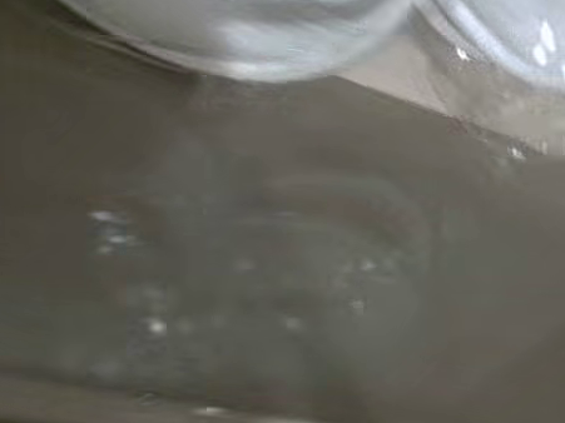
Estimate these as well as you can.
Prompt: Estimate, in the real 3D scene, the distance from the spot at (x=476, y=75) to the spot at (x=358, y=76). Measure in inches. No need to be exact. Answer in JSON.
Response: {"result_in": 2}

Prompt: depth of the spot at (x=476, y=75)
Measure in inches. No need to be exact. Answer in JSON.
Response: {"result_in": 12}

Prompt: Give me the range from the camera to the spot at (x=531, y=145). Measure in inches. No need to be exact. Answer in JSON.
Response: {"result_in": 14}

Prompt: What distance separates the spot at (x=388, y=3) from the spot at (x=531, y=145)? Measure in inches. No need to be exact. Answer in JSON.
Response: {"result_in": 4}

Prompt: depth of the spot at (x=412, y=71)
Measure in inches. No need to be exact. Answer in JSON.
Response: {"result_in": 12}

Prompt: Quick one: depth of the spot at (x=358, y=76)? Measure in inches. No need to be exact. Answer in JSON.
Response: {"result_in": 12}

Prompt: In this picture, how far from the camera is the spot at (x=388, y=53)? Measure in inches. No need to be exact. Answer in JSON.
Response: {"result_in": 12}

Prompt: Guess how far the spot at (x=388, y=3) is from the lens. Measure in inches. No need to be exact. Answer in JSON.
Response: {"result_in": 11}

